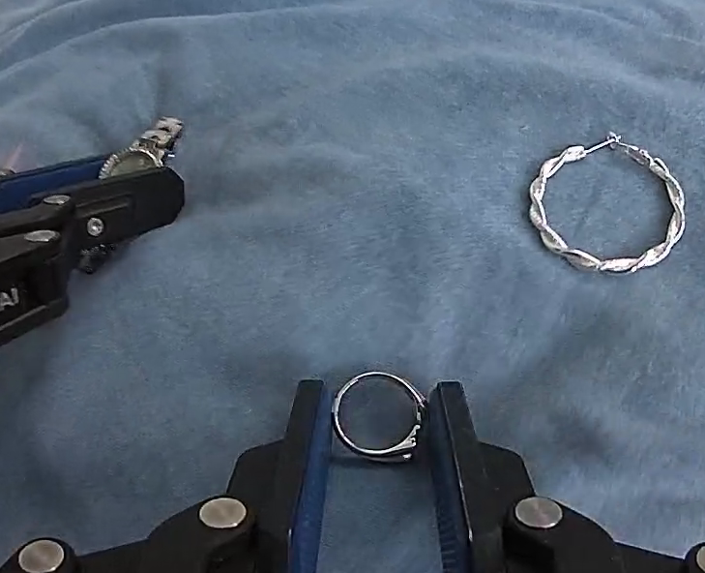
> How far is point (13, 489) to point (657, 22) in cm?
24.4 cm
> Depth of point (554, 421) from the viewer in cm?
11.4 cm
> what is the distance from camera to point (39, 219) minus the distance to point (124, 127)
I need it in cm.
-7.6 cm
